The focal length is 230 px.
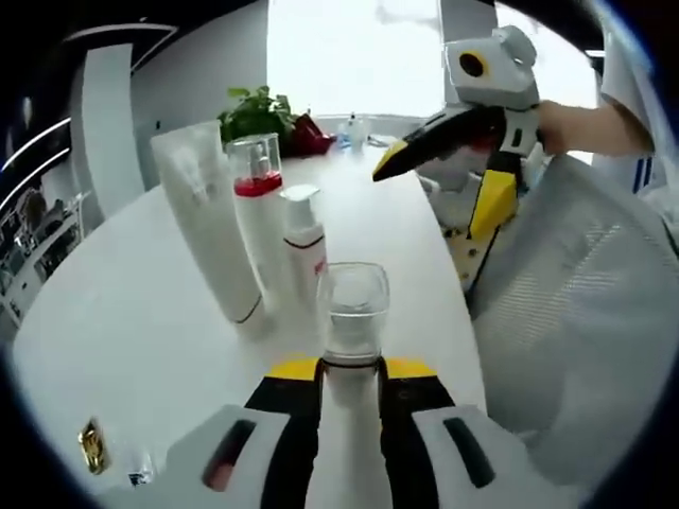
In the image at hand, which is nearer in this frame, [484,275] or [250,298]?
[250,298]

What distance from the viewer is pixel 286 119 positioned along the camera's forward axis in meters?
0.723

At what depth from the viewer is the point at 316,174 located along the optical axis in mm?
633

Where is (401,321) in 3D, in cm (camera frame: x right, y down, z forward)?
(5.7, 6.7, 21.2)

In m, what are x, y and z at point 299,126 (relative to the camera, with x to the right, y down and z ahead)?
(-0.187, -0.536, 0.823)

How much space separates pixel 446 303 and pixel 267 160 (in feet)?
0.756

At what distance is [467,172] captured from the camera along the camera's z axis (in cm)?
145.4

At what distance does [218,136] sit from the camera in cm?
12.4

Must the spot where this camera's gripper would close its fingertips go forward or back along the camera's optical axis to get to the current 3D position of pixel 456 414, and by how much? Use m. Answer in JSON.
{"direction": "back", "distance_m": 0.075}

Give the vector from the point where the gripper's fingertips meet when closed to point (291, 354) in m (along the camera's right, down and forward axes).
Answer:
(-0.045, 0.039, 0.059)

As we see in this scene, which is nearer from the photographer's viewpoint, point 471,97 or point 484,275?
point 471,97

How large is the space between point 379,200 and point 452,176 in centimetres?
135.9

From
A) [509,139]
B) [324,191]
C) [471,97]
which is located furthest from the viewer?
[324,191]

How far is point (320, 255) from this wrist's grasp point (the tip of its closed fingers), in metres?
0.084

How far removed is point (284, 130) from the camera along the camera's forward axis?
2.433ft

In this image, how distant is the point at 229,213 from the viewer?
146mm

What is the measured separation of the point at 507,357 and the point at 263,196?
264 millimetres

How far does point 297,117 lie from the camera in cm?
82.4

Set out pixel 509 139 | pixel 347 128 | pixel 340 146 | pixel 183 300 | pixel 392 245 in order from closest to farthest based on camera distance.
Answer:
pixel 509 139
pixel 183 300
pixel 392 245
pixel 340 146
pixel 347 128

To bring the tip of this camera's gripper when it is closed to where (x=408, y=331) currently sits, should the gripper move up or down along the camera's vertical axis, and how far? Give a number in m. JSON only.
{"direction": "down", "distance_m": 0.024}

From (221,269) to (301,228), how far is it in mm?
68

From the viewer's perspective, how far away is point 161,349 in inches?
6.63

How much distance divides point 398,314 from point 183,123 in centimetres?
318.2

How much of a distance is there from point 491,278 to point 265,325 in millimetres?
254

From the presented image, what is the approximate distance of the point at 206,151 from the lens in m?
0.114

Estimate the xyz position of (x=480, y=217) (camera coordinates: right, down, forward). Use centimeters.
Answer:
(7.7, -2.1, 10.9)

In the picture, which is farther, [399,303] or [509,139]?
[399,303]
